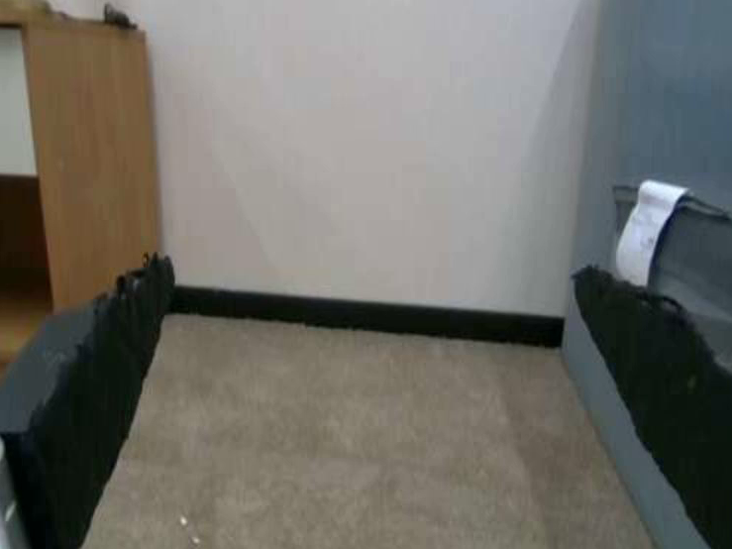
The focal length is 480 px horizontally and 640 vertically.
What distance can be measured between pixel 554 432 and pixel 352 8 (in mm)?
650

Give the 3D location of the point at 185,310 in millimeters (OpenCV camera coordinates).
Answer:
(-396, 59, 1020)

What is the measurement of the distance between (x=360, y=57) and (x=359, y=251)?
28.1 centimetres

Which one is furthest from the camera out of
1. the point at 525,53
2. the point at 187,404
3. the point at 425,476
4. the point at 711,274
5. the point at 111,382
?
the point at 525,53

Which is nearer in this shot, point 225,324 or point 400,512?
point 400,512

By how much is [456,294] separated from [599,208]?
11.60 inches

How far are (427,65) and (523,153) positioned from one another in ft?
0.716

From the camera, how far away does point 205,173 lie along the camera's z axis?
0.969 metres

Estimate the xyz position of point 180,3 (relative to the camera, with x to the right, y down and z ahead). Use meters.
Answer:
(-0.361, -0.395, 0.904)

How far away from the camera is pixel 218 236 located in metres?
0.995

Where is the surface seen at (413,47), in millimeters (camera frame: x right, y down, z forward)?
(85, -316, 896)

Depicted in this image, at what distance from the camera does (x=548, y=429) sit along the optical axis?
76.3cm

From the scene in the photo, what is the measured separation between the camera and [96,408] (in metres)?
0.081

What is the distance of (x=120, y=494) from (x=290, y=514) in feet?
0.718

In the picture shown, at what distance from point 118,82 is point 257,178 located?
28.4 cm

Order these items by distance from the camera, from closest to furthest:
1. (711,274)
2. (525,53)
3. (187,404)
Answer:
(711,274), (187,404), (525,53)

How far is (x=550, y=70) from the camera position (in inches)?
35.06

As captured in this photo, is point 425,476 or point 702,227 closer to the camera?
point 702,227

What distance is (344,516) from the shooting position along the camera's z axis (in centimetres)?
58.7

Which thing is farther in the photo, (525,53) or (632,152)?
(525,53)

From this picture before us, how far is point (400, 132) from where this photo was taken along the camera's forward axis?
36.58 inches

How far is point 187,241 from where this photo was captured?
1.002 meters

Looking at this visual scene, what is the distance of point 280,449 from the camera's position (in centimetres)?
68.2
